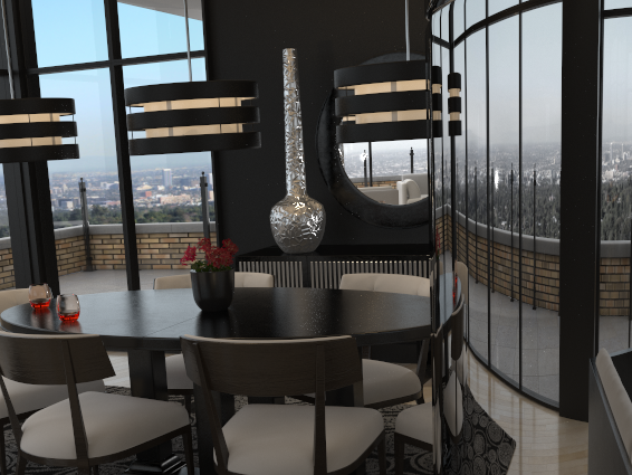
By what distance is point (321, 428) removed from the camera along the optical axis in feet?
10.7

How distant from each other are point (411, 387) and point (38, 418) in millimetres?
1596

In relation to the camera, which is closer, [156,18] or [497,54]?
[497,54]

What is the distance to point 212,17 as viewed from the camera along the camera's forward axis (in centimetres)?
662

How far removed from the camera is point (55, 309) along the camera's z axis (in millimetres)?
4309

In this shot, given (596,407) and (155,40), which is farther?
(155,40)

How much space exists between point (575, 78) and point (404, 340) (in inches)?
127

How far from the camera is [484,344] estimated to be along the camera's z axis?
35cm

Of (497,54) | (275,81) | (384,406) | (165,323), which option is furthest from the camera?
(275,81)

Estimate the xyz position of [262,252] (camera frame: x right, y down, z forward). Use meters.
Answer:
(-0.34, 0.09, 6.24)

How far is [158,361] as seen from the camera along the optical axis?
4.23m

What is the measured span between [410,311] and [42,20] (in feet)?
14.4

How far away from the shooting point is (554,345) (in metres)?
0.30

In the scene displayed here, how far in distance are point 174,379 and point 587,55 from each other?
434 centimetres

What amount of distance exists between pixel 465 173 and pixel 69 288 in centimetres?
716

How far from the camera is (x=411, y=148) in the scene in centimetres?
620

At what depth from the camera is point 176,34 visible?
22.0 feet

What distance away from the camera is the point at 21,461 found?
12.3 ft

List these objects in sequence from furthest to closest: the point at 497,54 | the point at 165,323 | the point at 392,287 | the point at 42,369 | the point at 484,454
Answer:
the point at 392,287
the point at 165,323
the point at 42,369
the point at 484,454
the point at 497,54

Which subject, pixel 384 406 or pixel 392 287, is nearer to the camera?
pixel 384 406

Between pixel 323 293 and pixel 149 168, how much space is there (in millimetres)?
2882

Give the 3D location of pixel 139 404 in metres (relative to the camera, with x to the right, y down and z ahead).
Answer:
(-0.70, 0.66, 3.85)

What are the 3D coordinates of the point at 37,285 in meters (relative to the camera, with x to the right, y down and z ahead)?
(-1.26, 0.21, 4.38)
